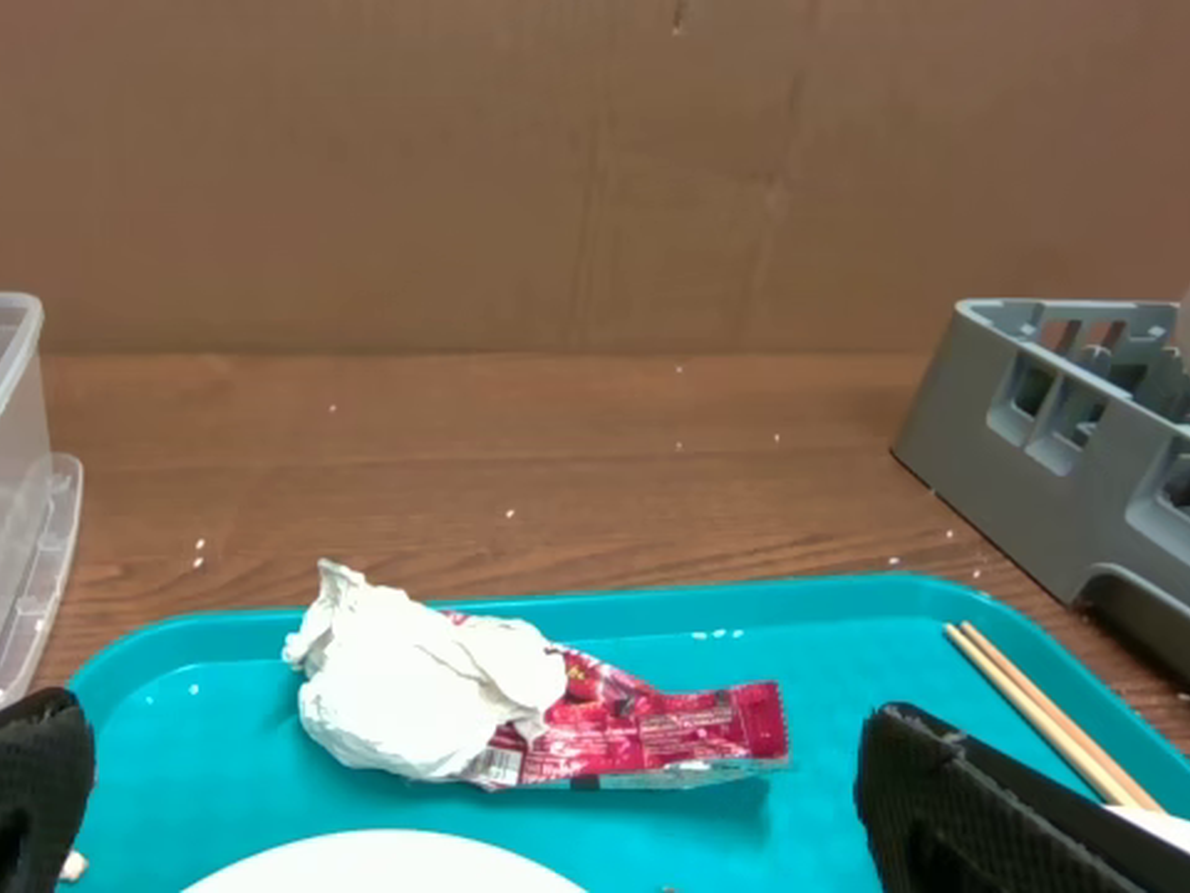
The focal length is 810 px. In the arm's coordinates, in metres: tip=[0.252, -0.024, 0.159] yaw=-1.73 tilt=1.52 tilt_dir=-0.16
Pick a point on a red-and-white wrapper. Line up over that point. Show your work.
Red-and-white wrapper: at (633, 735)
Going straight down, the gripper lands: below the image
Offset right in the image: about 0.065 m
Offset up in the image: about 0.130 m
Image right, in the arm's axes = (cos(yaw), sin(yaw)) = (cos(-1.73), sin(-1.73)) = (-0.159, -0.987)
Image up, in the arm's axes = (-sin(yaw), cos(yaw)) = (0.987, -0.159)
Move = offset right * image right + offset up * image up = 0.065 * (-0.159, -0.987) + 0.130 * (0.987, -0.159) = (0.118, -0.085) m
Target = tip + move = (0.252, -0.024) + (0.118, -0.085) = (0.370, -0.109) m
Distance to move = sqrt(0.118^2 + (-0.085)^2) = 0.145 m
Lined up before the move (within 0.02 m)? 0.145 >= 0.02, so no
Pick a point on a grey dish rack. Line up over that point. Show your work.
Grey dish rack: at (1067, 437)
Going straight down, the gripper lands: below the image
Offset right in the image: about 0.313 m
Offset up in the image: about 0.300 m
Image right, in the arm's axes = (cos(yaw), sin(yaw)) = (cos(-1.73), sin(-1.73)) = (-0.159, -0.987)
Image up, in the arm's axes = (-sin(yaw), cos(yaw)) = (0.987, -0.159)
Move = offset right * image right + offset up * image up = 0.313 * (-0.159, -0.987) + 0.300 * (0.987, -0.159) = (0.246, -0.357) m
Target = tip + move = (0.252, -0.024) + (0.246, -0.357) = (0.498, -0.381) m
Distance to move = sqrt(0.246^2 + (-0.357)^2) = 0.434 m
Lined up before the move (within 0.02 m)? 0.434 >= 0.02, so no
